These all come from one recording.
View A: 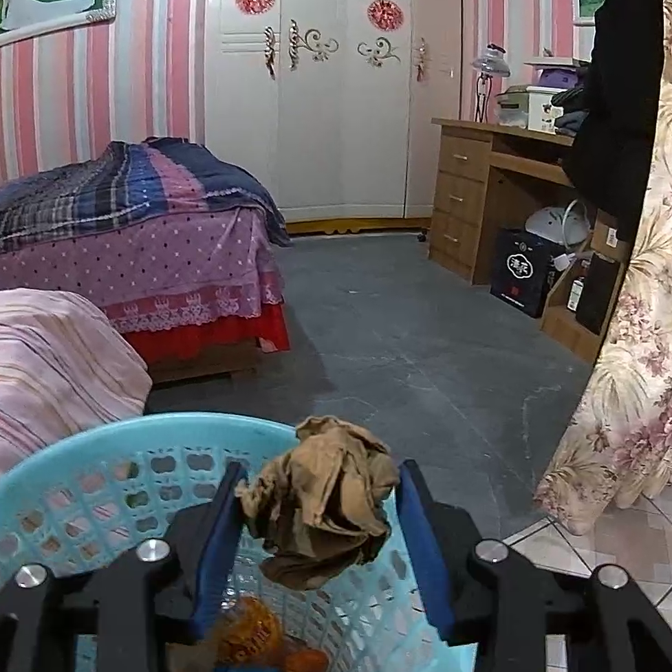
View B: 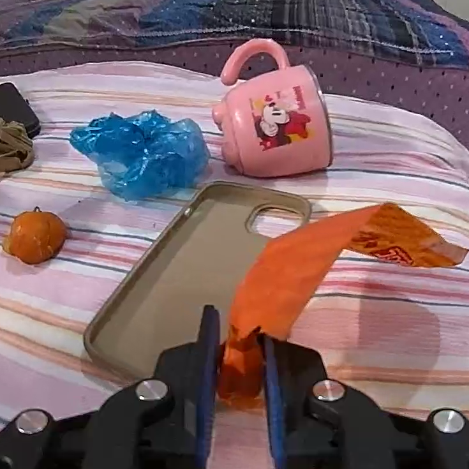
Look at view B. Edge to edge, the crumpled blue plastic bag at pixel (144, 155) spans 8 centimetres.
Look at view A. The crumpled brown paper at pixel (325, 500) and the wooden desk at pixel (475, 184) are 187 centimetres apart.
